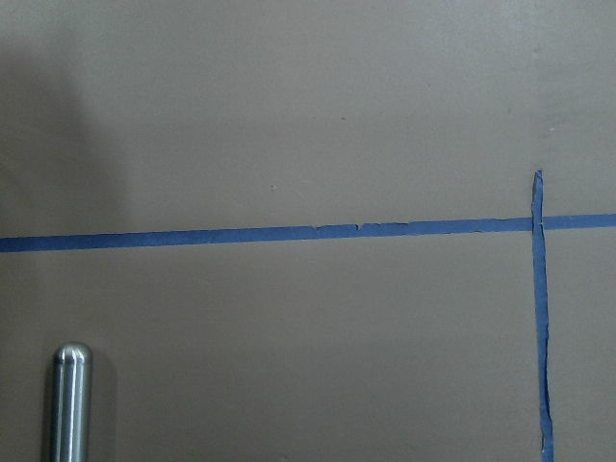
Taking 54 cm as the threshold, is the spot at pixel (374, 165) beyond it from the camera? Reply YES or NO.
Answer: NO
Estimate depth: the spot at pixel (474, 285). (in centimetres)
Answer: ~32.9 cm
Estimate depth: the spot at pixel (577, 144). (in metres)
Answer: ~0.336 m
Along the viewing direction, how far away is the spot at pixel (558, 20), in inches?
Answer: ~13.2 in
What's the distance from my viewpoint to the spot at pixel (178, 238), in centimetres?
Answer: ~31.4 cm
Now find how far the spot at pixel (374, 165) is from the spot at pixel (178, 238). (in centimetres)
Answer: ~14.9 cm
